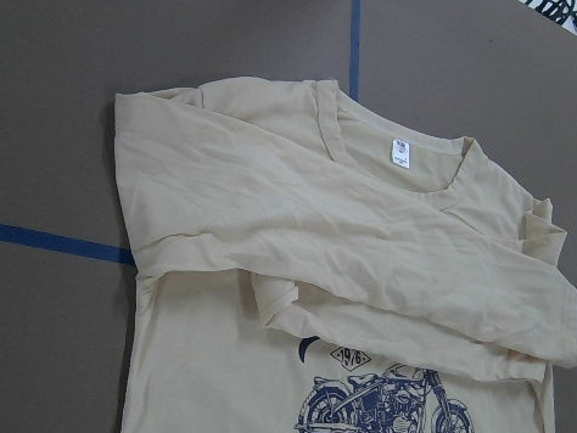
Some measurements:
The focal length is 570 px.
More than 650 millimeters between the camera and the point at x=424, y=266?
Nope
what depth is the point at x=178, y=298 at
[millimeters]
370 millimeters
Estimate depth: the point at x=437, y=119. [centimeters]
56.0 centimeters
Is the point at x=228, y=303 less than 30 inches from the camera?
Yep
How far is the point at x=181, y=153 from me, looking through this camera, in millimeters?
401 millimeters
